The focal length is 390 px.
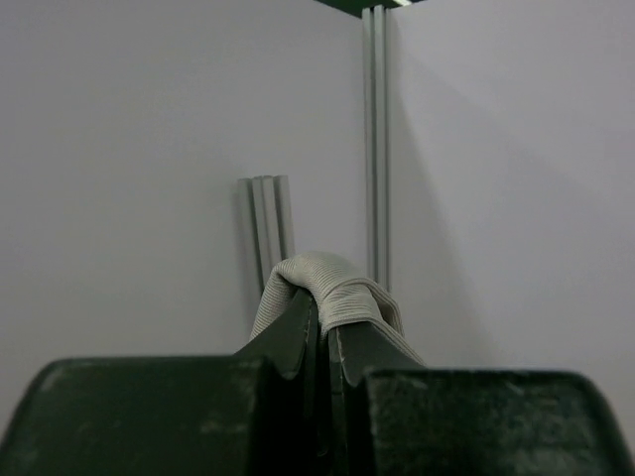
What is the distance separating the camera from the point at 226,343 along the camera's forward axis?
1.362 ft

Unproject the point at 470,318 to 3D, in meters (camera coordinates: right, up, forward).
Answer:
(0.232, -0.126, 0.605)

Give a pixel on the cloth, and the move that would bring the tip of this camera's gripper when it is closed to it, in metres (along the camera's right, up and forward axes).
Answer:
(332, 280), offset (0.002, 0.007, -0.034)

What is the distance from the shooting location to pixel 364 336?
89 millimetres

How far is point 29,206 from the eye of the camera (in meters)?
0.260

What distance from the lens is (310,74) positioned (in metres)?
0.488

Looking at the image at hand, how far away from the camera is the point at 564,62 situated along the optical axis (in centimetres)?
44.7

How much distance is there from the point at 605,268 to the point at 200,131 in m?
0.499

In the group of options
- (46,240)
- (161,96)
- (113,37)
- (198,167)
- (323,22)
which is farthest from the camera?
(323,22)

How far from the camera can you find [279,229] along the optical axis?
415 millimetres

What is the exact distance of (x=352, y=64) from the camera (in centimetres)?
56.5

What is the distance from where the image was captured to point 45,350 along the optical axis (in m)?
0.275

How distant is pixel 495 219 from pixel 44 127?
1.692 ft

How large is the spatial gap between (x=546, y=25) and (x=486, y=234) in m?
0.267

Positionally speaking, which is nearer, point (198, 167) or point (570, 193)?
point (198, 167)

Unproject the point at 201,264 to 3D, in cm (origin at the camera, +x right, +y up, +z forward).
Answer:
(-11.8, -2.5, 37.9)

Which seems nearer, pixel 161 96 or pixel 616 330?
pixel 161 96

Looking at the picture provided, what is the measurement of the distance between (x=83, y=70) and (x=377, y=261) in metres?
0.501
